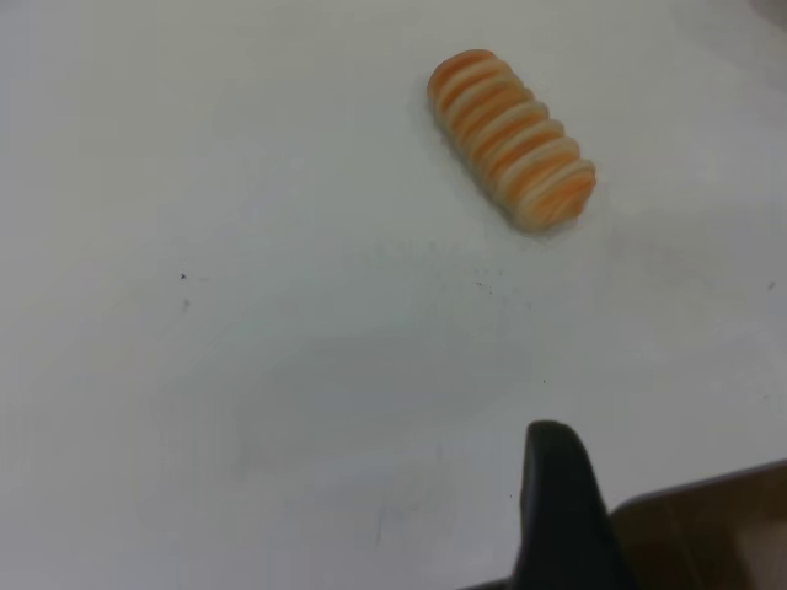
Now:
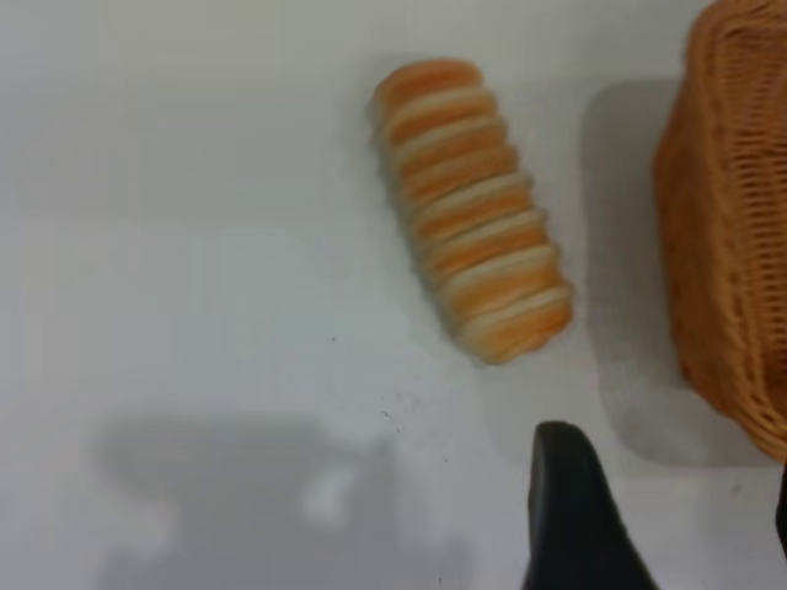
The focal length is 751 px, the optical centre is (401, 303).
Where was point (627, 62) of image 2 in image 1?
[605, 40]
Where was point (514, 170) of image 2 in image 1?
[530, 100]
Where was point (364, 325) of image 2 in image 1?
[452, 228]
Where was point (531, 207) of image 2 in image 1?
[548, 118]
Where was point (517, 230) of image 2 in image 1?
[538, 134]
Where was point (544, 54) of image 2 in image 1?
[543, 50]
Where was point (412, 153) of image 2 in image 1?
[458, 108]
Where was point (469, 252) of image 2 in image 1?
[509, 155]
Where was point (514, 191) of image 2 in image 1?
[531, 112]
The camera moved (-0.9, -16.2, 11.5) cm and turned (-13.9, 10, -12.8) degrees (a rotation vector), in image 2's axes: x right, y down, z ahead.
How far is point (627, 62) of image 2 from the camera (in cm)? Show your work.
Match in image 1: (605, 40)
Lens distortion: small
With the camera's turn undone = (605, 40) rotated by (13.9, -10, 12.8) degrees = (563, -127)
Disparity in y = -127 - 62 = -189 px
Pixels from centre = -127 - 303 = -430 px
Depth = (focal length * move down - pixels from centre * move ahead) / disparity = (751 * (-16.2) - (-430) * 11.5) / (-189) = (-12166.2 - (-4945)) / (-189) = -7221.2 / (-189) = 38.2 cm
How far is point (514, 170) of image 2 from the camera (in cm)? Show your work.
Match in image 1: (530, 100)
Lens distortion: small
With the camera's turn undone = (530, 100) rotated by (13.9, -10, 12.8) degrees = (470, -83)
Disparity in y = -83 - 170 = -253 px
Pixels from centre = -83 - 303 = -386 px
Depth = (focal length * move down - pixels from centre * move ahead) / disparity = (751 * (-16.2) - (-386) * 11.5) / (-253) = (-12166.2 - (-4439)) / (-253) = -7727.2 / (-253) = 30.5 cm
